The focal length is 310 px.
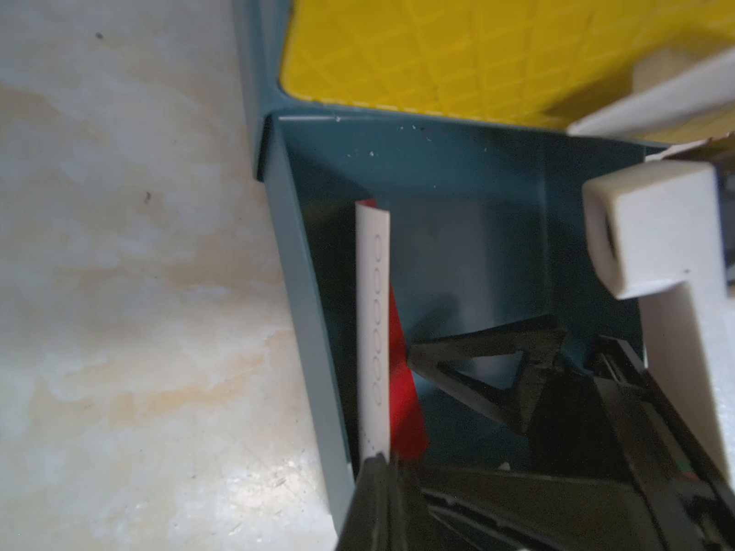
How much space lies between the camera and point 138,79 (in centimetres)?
12.8

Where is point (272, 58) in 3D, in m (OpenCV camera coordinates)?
(-0.019, -0.040, 0.065)

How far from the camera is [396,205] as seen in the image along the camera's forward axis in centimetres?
16.7

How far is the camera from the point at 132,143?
127 mm

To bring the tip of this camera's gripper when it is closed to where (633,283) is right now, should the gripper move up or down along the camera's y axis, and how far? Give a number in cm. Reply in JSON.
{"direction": "up", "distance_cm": 5.3}

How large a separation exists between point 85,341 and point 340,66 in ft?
0.440

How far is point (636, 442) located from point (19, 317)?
0.212 meters

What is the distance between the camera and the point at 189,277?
0.134 metres

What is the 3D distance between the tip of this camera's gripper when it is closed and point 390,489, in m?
0.019

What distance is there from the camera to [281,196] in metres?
0.111

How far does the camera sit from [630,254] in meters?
0.072

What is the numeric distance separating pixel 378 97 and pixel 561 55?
0.038 metres

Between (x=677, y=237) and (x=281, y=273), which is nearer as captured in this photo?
(x=677, y=237)

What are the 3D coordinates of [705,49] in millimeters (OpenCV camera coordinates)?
(70, -44, 64)

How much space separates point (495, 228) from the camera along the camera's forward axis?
198mm

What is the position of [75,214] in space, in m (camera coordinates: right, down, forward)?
(-0.109, -0.021, 0.120)

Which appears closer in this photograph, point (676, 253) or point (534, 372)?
point (676, 253)

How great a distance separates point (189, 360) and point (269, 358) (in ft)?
0.110

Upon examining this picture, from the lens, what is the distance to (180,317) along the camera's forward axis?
0.133 meters

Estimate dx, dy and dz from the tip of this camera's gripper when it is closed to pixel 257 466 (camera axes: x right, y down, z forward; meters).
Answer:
(-0.056, 0.031, 0.054)

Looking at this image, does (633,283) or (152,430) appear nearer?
(633,283)

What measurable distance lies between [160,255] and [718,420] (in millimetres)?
192

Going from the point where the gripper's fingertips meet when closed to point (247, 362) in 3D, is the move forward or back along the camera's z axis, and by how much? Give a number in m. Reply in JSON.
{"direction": "forward", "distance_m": 0.051}

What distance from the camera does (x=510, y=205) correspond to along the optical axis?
0.663ft

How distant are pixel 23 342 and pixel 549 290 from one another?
0.279m
